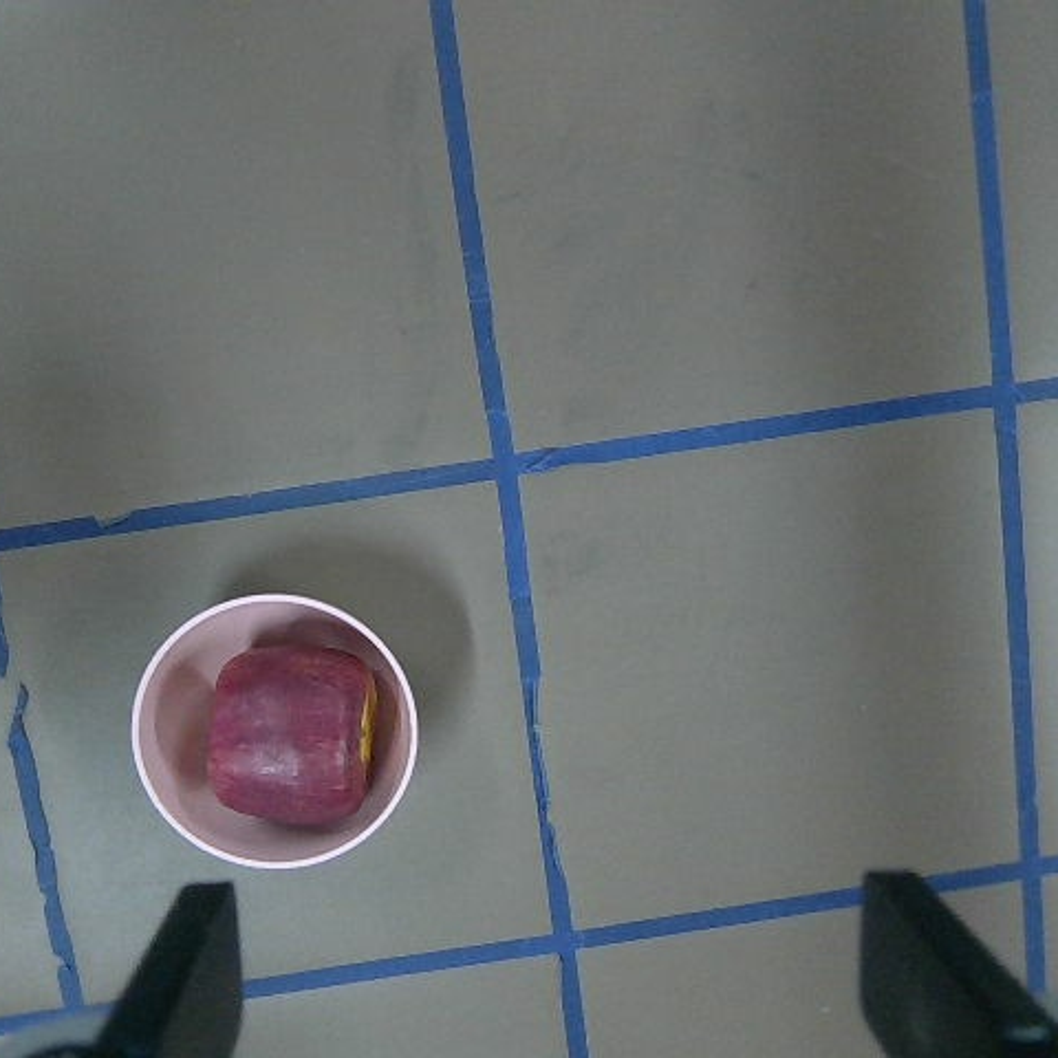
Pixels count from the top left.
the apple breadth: 6.6 centimeters.
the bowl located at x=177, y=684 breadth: 11.9 centimeters.
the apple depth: 41.8 centimeters.
